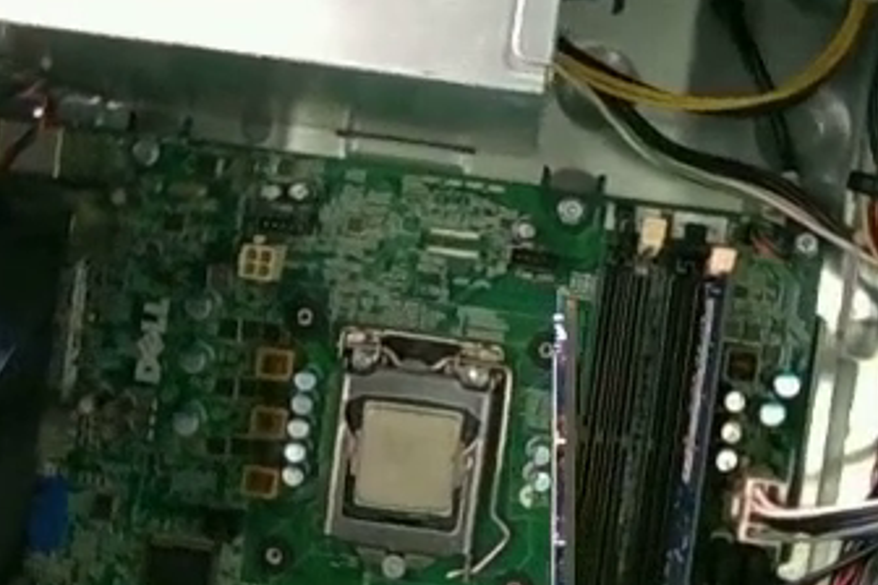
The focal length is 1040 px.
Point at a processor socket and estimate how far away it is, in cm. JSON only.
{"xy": [422, 403], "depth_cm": 31.4}
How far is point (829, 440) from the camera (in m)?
0.328
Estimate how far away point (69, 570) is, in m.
0.321
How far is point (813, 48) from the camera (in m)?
0.326
